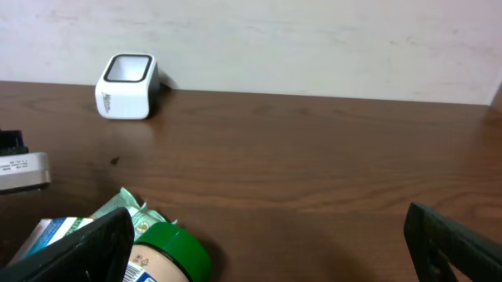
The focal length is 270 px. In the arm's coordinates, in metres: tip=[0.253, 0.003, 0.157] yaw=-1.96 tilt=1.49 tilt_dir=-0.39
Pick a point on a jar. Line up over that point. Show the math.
Jar: pixel (169, 256)
Spot straight below the gripper: below the picture
Gap right in the picture ≈ -0.065 m
Gap up in the picture ≈ 0.061 m
Picture right, in the arm's axes = (cos(yaw), sin(yaw)) = (cos(-1.96), sin(-1.96)) = (-0.379, -0.925)
Picture up, in the arm's axes = (-sin(yaw), cos(yaw)) = (0.925, -0.379)
Move = gap right · picture right + gap up · picture up = -0.065 · (-0.379, -0.925) + 0.061 · (0.925, -0.379) = (0.081, 0.037) m
New position = tip + move = (0.253, 0.003) + (0.081, 0.037) = (0.334, 0.040) m
Length of the move = √(0.081² + 0.037²) = 0.089 m
Lined up already (within 0.02 m)? 0.089 ≥ 0.02, so no
